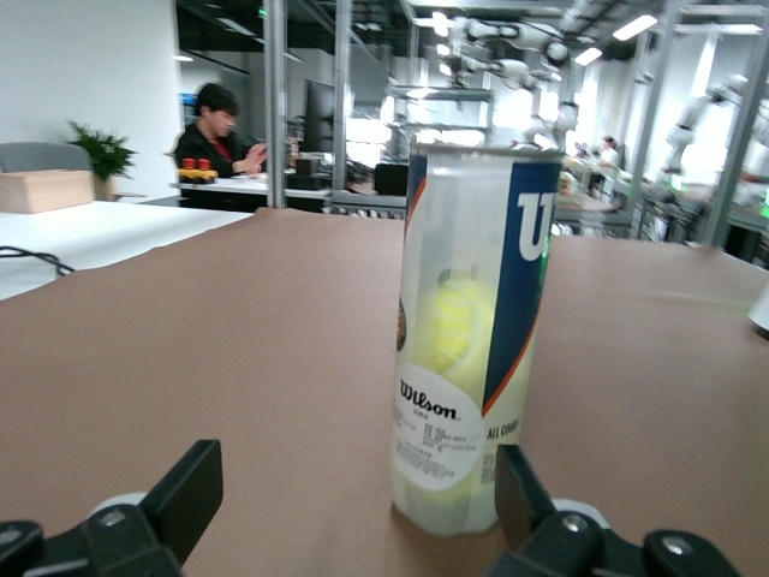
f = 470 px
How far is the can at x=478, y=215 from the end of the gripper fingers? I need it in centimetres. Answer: about 11.3 centimetres
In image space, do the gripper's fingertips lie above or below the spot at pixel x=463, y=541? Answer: above
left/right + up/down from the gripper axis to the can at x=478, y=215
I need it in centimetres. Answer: right: 4.9 centimetres, up: 9.2 centimetres
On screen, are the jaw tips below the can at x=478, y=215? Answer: yes
